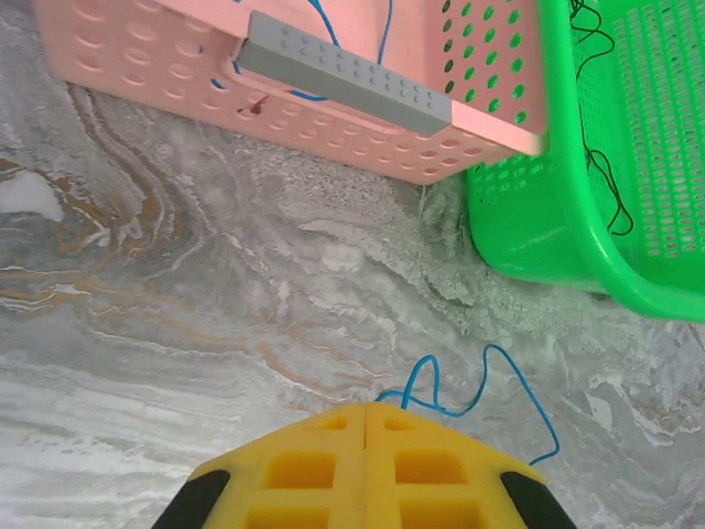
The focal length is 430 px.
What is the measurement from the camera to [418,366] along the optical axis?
0.773ft

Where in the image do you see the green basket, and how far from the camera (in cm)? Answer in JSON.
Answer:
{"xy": [529, 220], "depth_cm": 21.7}

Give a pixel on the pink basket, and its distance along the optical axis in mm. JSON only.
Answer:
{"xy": [165, 77], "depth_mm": 160}

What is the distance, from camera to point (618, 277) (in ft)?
0.591

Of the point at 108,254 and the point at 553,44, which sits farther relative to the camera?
the point at 553,44

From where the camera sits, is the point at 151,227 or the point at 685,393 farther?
the point at 685,393

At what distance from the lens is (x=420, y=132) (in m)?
0.170

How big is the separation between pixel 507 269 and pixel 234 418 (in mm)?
176

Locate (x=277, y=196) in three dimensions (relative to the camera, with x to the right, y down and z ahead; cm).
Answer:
(-3.9, -3.3, 21.1)

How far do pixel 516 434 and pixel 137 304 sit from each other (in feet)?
0.740

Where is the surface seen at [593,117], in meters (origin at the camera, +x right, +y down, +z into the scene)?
(0.208, -0.131, 0.378)

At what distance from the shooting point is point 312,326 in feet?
0.681

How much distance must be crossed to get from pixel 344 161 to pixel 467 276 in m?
0.105

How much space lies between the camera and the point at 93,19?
13.1cm

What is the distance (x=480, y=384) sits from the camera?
0.257 meters

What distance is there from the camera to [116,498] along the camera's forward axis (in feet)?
0.506

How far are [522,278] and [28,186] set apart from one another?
10.00 inches

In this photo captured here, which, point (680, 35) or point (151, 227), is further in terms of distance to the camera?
point (680, 35)

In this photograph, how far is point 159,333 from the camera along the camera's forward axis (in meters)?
0.172
